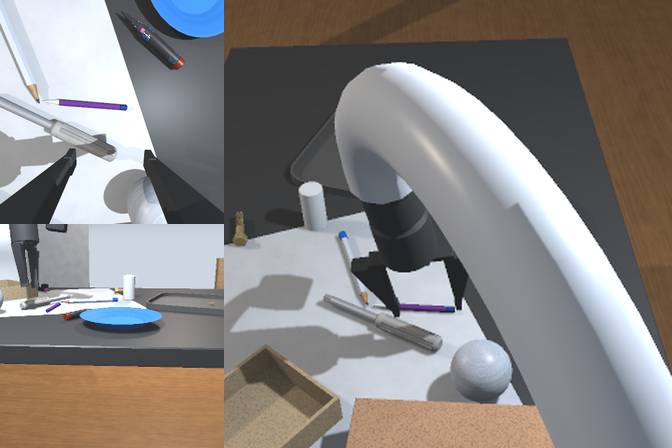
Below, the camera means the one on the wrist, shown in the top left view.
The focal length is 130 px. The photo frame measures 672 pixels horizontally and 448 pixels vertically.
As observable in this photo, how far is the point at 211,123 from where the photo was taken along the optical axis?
18.8cm

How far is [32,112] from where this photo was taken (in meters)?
0.135

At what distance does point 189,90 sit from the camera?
0.175 meters

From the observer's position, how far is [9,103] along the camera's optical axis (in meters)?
0.129

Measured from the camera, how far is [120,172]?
17.2 cm

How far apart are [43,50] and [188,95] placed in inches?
7.30

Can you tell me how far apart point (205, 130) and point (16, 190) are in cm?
25.7

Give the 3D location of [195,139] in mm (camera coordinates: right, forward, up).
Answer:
(120, 186, -39)

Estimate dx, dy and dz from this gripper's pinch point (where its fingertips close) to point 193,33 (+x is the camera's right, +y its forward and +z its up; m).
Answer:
(0.095, 0.033, 0.131)

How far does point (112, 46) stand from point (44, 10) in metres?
0.078

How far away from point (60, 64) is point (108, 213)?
20.0 centimetres

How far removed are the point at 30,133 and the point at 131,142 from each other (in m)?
0.121

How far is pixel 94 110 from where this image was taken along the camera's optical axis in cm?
15.7

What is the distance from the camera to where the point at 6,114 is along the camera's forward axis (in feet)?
0.464

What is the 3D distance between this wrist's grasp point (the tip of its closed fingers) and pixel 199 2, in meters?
0.210

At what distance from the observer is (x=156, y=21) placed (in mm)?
157

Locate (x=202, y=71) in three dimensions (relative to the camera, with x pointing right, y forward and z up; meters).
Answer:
(0.122, 0.175, 0.054)

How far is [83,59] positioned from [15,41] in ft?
0.218

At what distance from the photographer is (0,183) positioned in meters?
0.149

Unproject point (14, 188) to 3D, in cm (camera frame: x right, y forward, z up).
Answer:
(-11.3, 15.2, -9.0)
